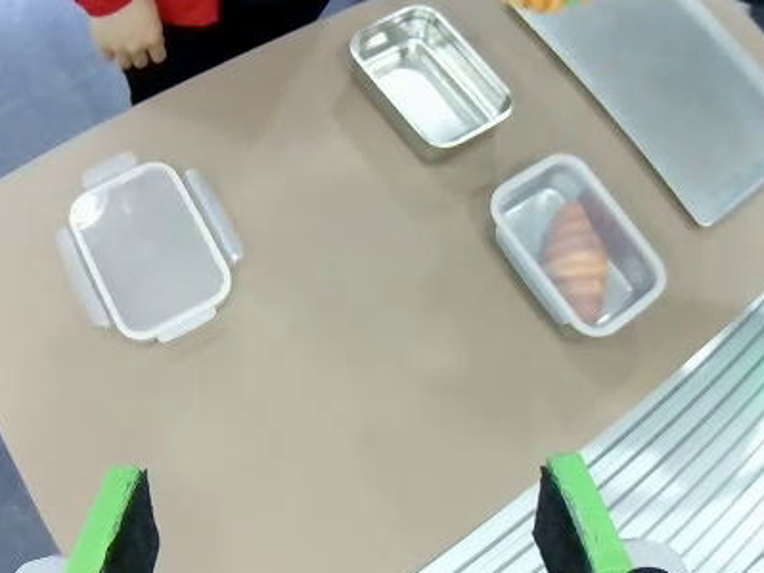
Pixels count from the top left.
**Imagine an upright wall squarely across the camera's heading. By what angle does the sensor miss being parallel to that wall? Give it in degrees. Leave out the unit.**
69

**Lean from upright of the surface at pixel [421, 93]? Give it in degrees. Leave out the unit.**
90

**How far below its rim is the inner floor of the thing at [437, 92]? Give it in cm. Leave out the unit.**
5

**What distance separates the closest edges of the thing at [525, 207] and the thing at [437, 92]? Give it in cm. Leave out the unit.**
6

